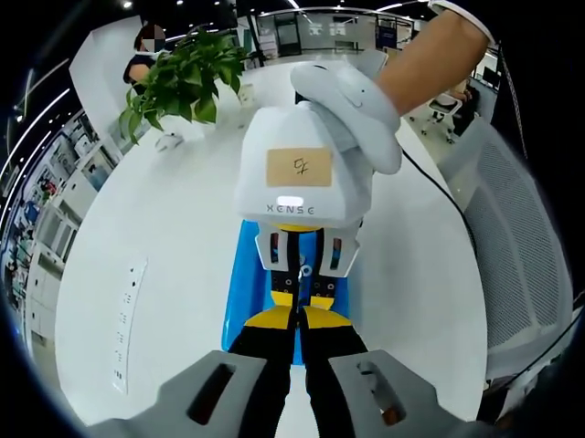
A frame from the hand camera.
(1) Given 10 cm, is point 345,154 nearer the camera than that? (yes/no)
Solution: Yes
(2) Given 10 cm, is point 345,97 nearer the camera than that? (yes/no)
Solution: Yes
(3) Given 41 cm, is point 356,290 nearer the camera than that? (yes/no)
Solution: Yes
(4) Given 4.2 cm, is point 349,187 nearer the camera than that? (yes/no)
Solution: No
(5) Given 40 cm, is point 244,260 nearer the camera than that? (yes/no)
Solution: Yes
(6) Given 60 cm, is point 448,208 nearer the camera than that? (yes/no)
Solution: Yes
